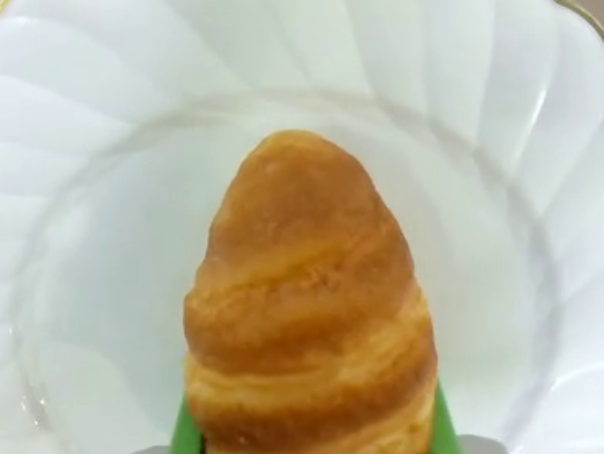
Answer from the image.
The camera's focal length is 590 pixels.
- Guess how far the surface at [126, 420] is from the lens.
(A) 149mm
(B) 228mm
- (A) 149mm
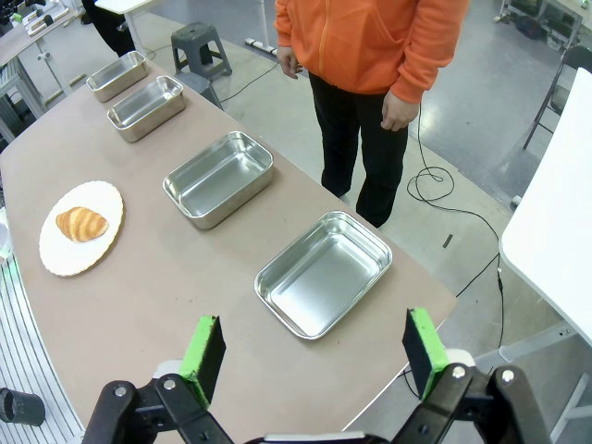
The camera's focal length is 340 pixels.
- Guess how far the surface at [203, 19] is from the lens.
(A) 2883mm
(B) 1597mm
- (A) 2883mm
